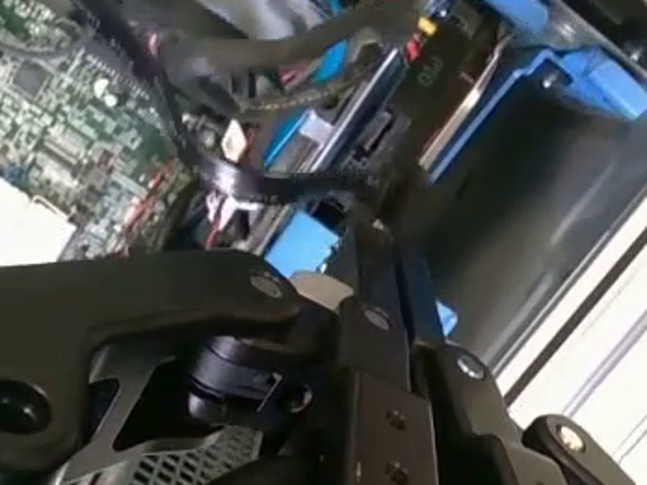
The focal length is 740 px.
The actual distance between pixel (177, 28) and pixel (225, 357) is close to twenty-two centimetres.
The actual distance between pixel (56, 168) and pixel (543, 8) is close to twenty-two centimetres.
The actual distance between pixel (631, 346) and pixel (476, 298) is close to sixteen centimetres.
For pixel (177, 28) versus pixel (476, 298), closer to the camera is pixel (476, 298).
